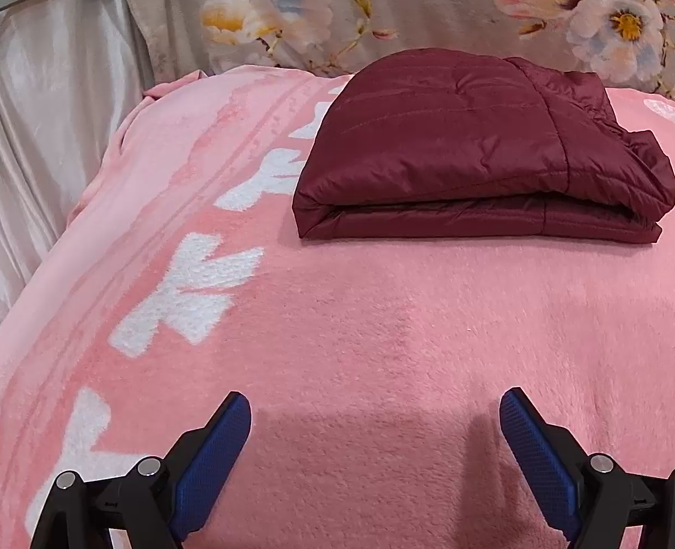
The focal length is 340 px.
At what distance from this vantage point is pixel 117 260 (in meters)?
0.284

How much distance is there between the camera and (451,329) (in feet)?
0.509

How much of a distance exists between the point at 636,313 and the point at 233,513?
224 millimetres

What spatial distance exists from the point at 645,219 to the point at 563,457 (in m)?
0.180

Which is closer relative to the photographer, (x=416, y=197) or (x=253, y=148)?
(x=416, y=197)

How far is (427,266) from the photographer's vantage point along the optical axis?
18.9 centimetres

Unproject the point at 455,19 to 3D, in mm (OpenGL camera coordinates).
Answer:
(178, 435, -421)

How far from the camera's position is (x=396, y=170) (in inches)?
7.28

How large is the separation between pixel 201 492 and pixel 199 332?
131 mm

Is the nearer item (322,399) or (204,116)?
(322,399)

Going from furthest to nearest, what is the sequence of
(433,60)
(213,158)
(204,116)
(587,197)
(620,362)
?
(204,116) > (213,158) > (433,60) > (587,197) > (620,362)

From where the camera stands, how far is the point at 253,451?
132 mm

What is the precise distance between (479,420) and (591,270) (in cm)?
11.8

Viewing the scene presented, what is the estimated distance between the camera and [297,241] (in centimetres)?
23.4

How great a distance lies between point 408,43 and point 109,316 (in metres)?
0.597

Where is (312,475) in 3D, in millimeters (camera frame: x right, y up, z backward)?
(-12, -81, -119)

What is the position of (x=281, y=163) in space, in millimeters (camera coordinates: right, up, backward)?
(-61, 118, -343)

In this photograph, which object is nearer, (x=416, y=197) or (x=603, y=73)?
(x=416, y=197)

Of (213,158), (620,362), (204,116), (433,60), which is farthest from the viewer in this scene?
(204,116)

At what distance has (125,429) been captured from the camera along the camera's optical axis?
0.150 metres

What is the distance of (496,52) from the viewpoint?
45.3 cm

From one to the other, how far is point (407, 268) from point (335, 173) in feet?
0.239

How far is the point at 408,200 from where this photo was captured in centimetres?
19.1
